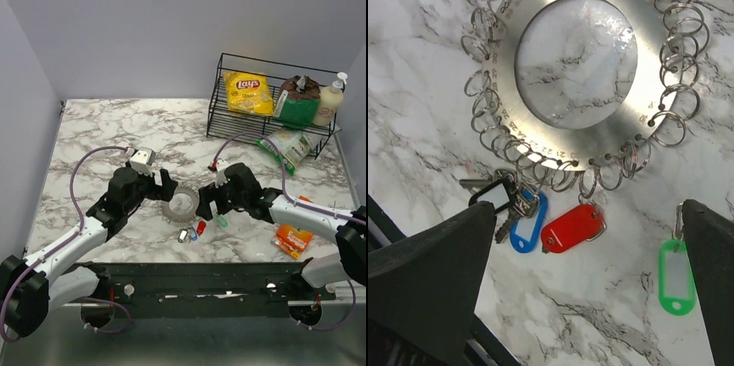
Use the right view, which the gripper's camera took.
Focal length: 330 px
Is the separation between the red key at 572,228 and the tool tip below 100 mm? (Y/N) Y.
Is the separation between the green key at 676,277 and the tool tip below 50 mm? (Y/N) N.
